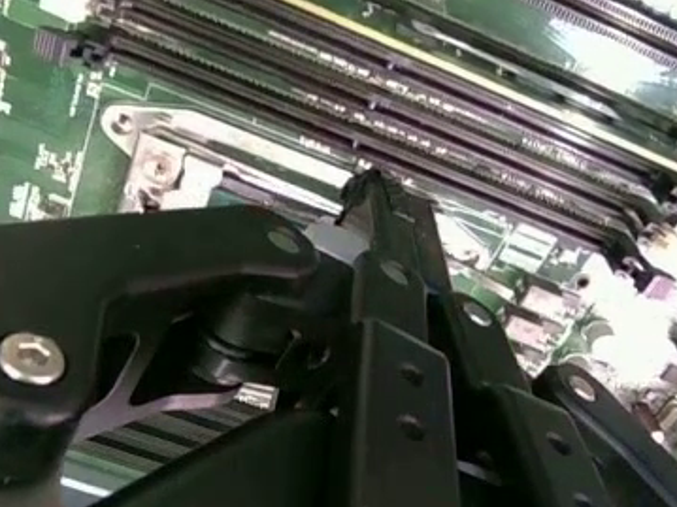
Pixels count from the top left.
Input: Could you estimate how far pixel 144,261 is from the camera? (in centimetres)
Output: It's about 9.5 cm away.
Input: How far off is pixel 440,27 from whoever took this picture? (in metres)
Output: It's 0.160 m away.
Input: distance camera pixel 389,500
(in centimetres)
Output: The depth is 7.2 cm.
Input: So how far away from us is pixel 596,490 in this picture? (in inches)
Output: I'd estimate 3.5 in.
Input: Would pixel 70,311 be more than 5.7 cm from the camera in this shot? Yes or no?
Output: Yes.
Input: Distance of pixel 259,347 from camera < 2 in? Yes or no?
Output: No.
